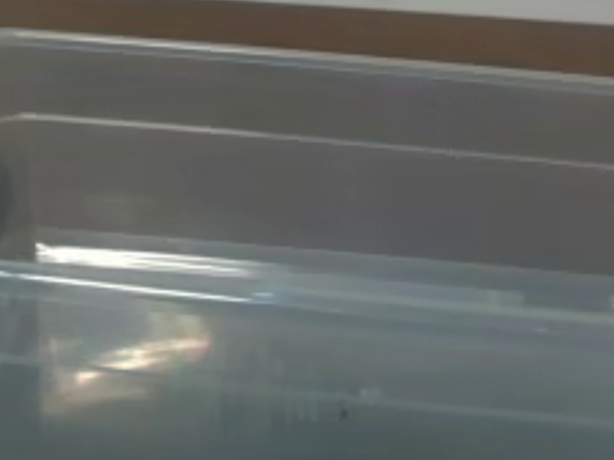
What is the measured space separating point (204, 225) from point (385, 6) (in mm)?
296

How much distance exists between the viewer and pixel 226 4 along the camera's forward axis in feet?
1.919

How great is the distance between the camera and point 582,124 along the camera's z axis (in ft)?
1.076

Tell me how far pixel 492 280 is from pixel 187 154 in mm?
136

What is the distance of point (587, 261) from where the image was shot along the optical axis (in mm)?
376

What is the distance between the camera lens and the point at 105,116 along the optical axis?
323 mm

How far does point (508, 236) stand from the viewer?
14.56 inches

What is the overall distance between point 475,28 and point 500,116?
286 mm

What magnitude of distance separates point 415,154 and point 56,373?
0.160 meters

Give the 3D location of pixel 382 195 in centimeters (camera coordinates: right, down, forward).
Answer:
(2.8, -1.4, 35.6)

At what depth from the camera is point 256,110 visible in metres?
0.323

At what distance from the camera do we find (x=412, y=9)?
1.974 feet

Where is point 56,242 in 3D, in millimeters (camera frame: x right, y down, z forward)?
(-104, 5, 360)

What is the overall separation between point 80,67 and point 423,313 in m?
0.156

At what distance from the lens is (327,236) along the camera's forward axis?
37.0 centimetres

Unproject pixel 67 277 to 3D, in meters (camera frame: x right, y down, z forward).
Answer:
(-0.061, 0.012, 0.221)

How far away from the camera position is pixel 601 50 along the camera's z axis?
0.585 m
